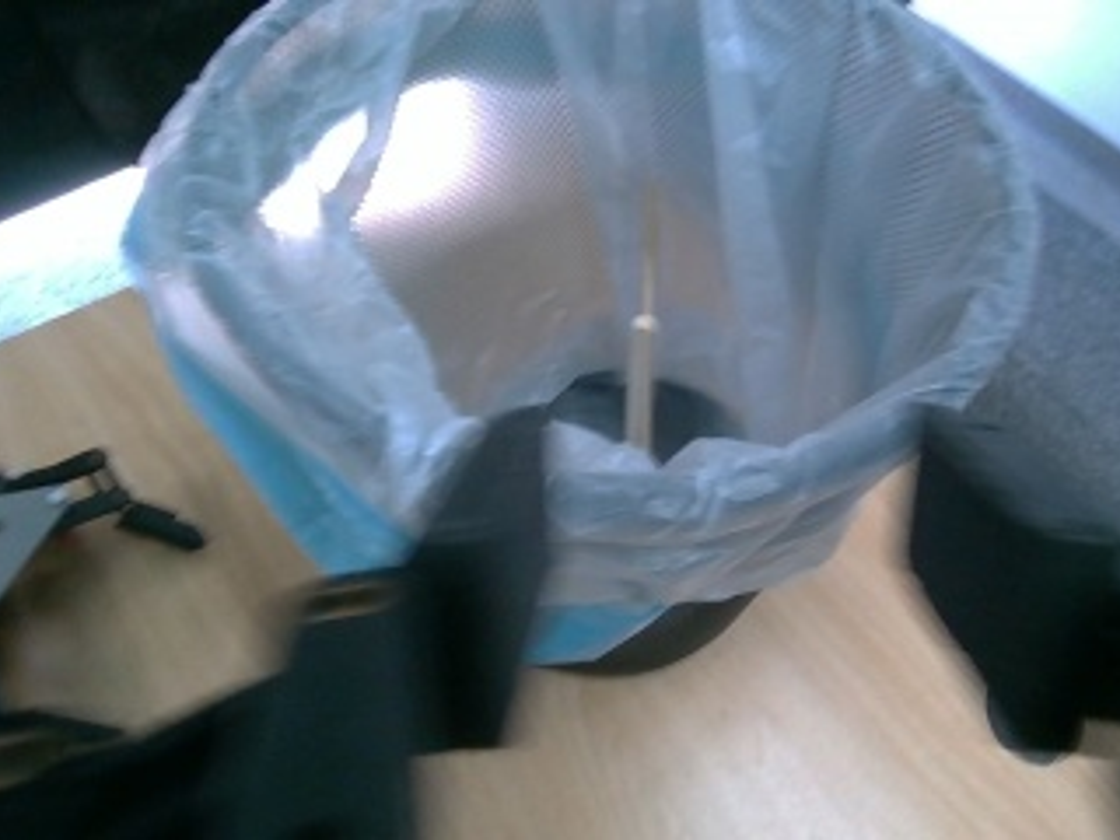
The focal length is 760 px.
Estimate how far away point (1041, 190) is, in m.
1.50
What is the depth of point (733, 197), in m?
0.31
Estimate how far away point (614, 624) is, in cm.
22.6
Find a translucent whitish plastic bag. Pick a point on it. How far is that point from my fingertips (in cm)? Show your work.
Where the fingertips would meet: pixel (724, 463), depth ~ 11.2 cm
Translucent whitish plastic bag: pixel (421, 155), depth ~ 28.7 cm
Ahead = object depth - fingertip depth = 28.7 - 11.2 = 17.5 cm
Right of the fingertips ~ -10.0 cm
Down from the fingertips ~ -10.6 cm
Distance = sqrt(ahead**2 + right**2 + down**2) = sqrt(17.5**2 + (-10.0)**2 + (-10.6)**2) = 22.8 cm
